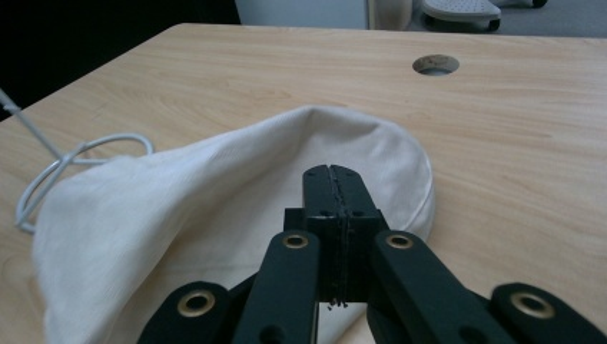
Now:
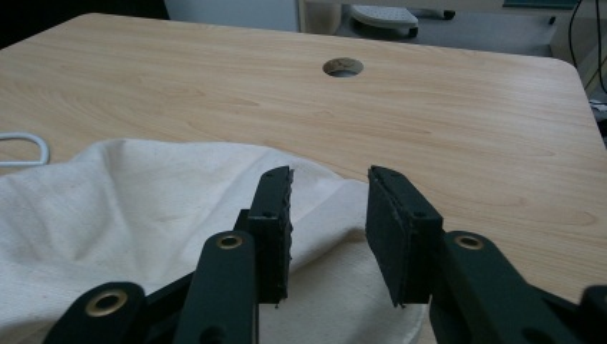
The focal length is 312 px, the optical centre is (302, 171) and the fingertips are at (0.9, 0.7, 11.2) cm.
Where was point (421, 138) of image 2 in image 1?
[540, 142]
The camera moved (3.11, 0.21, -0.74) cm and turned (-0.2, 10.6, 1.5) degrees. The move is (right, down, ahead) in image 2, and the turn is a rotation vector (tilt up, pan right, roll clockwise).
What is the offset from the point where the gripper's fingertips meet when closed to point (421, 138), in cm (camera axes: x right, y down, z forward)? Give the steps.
Same point in image 1: (540, 142)
Lens distortion: small
With the camera's turn undone = (540, 142) rotated by (0.2, -10.6, -1.5) degrees = (459, 139)
Parallax in x = 459 - 421 = 38 px
Pixels from centre = 459 - 302 = 157 px
Depth = (focal length * move right - pixels from centre * move ahead) / parallax = (312 * 3.11 - 157 * (-0.74)) / 38 = (970.32 - (-116.18)) / 38 = 1086.5 / 38 = 28.6 cm
Right of the camera = (x - centre x) * depth / focal length = (421 - 302) * 28.6 / 312 = 10.9 cm
Down from the camera = (y - centre y) * depth / focal length = (138 - 171) * 28.6 / 312 = -3.0 cm
From the fingertips = (right, down, depth) - fingertips = (10.9, -3.0, 28.6) - (0.9, 0.7, 11.2) = (10.0, -3.7, 17.4) cm
Is that point where the fingertips would close? no
